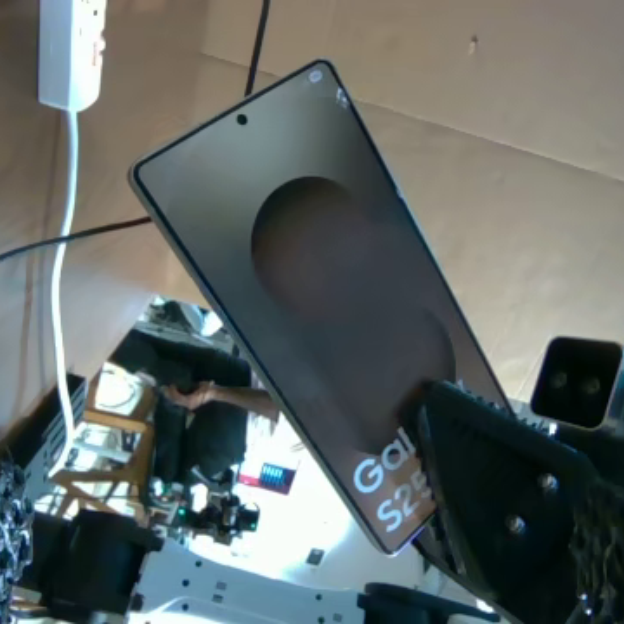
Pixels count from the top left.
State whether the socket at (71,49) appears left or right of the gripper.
Left.
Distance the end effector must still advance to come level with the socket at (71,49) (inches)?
About 14.6 in.
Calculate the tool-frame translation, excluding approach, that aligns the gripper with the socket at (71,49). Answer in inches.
6.8 in left, 2.6 in up.
